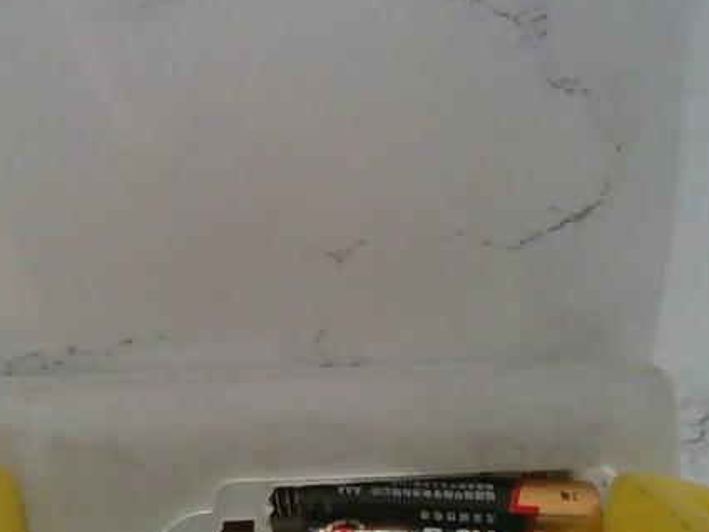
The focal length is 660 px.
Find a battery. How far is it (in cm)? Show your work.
Position in the image: (527, 512)
Opposite edges: (271, 503), (600, 516)
Size in pixels = sqrt((600 - 271)**2 + (516 - 503)**2) = 329 px
True size ~ 4.8 cm
Distance = focal length * true size / size in pixels = 660 * 4.8 / 329 = 9.6 cm
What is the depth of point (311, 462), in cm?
9.4
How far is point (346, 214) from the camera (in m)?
0.11
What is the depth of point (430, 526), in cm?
9.5
